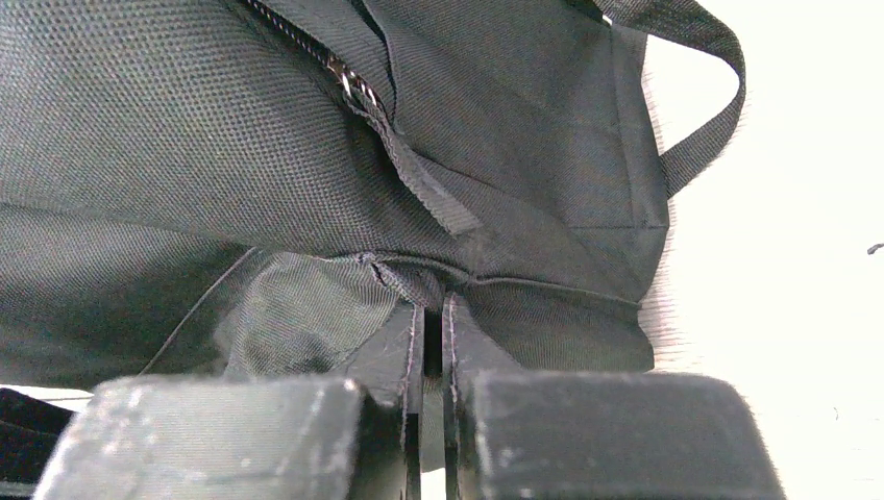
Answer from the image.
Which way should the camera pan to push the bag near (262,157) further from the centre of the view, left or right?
right
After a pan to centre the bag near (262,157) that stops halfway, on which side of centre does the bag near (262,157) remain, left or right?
left
